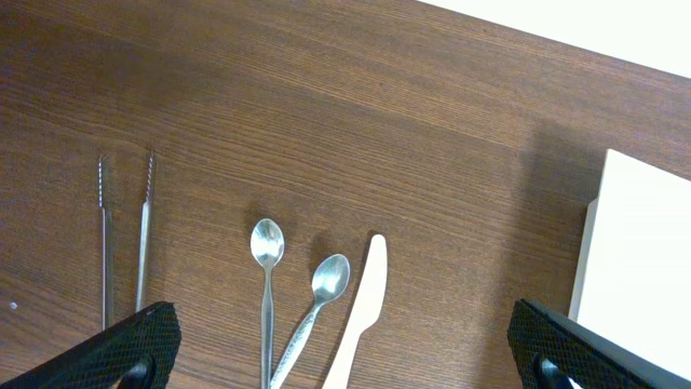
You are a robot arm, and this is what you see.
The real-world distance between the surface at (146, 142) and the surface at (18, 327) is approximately 17.2 cm.
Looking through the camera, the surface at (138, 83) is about 33.2 cm away.
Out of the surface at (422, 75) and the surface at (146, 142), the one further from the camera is the surface at (422, 75).
